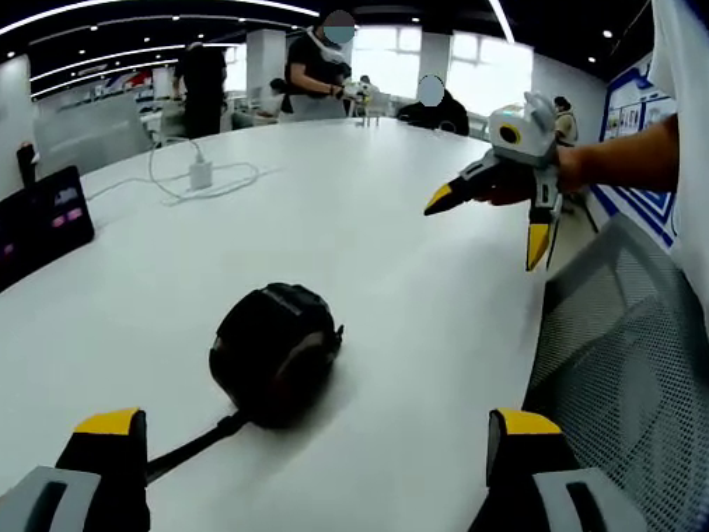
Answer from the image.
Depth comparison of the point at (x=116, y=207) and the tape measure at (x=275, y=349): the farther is the point at (x=116, y=207).
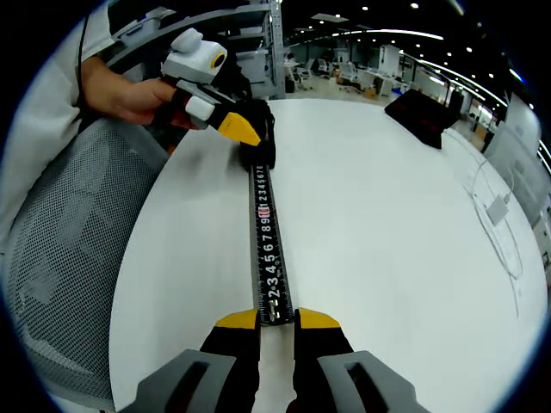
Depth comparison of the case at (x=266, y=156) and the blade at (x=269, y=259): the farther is the case.
